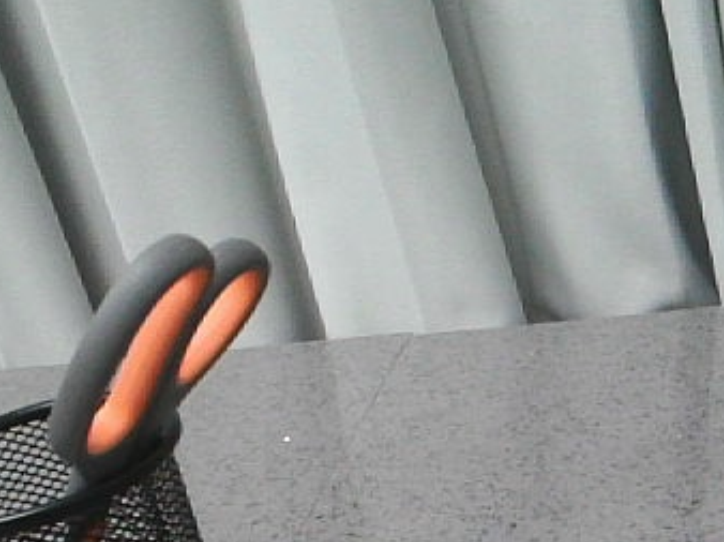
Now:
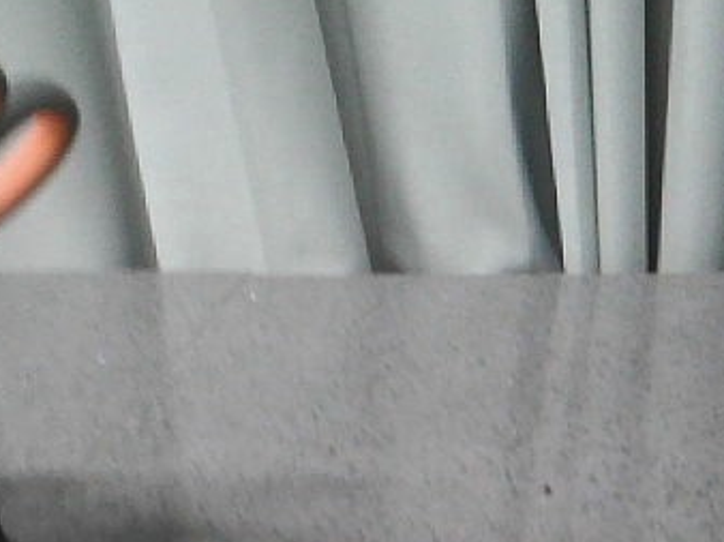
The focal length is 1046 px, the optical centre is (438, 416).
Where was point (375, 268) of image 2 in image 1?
[531, 317]
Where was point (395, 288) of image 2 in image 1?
[553, 337]
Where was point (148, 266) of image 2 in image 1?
[317, 335]
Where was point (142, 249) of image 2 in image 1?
[309, 318]
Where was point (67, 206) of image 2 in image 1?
hidden
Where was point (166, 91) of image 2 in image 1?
[319, 172]
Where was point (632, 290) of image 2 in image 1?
out of view
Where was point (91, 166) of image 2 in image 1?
hidden
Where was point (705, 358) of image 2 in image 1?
out of view
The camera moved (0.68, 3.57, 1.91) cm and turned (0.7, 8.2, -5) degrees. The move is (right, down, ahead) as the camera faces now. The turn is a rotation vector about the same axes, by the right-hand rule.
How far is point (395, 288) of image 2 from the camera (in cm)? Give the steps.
In image 1: (553, 337)
Lens distortion: small
Without the rotation = (553, 337) rotated by (-0.7, -8.2, 5) degrees = (409, 354)
Parallax in y = 354 - 288 = 66 px
Pixels from centre = 354 - 416 = -62 px
Depth = (focal length * move down - pixels from centre * move ahead) / parallax = (1046 * 3.57 - (-62) * 1.91) / 66 = (3734.22 - (-118.42)) / 66 = 3852.64 / 66 = 58.4 cm
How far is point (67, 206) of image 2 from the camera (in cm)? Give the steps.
In image 1: hidden, so can't triangulate
Depth by eye ~ 63.4 cm
